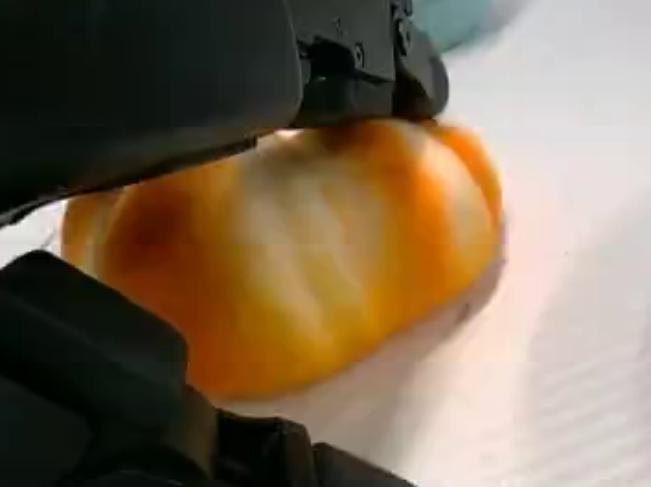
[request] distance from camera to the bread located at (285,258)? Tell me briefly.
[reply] Approximately 129 mm.
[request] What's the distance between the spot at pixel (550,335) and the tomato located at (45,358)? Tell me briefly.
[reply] I'd need a view that shows the tomato, and this one doesn't.
